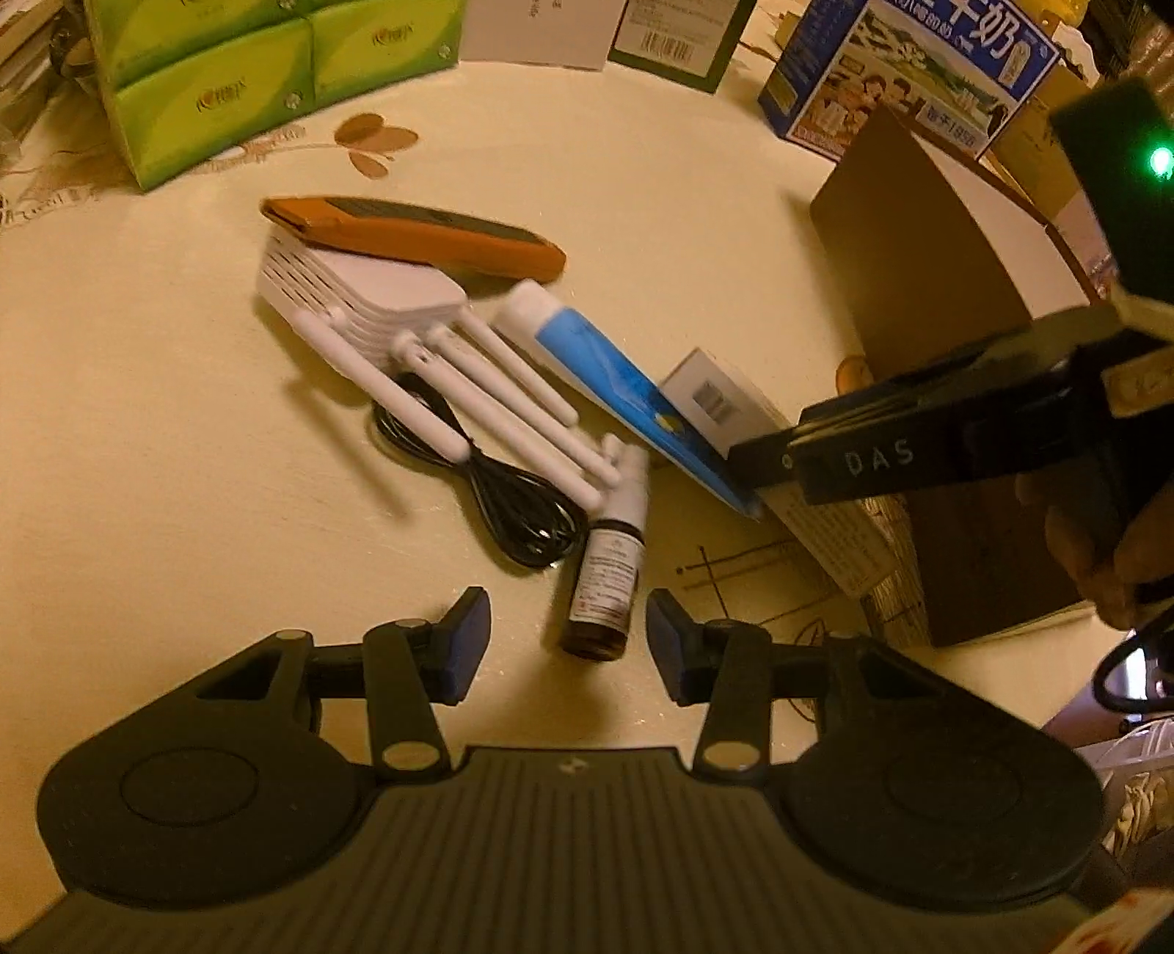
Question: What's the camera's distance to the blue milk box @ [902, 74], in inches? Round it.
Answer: 13 in.

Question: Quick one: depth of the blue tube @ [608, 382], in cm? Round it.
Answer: 22 cm.

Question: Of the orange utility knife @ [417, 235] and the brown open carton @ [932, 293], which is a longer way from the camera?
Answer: The brown open carton.

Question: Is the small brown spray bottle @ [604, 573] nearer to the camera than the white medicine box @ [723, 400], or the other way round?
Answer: The small brown spray bottle.

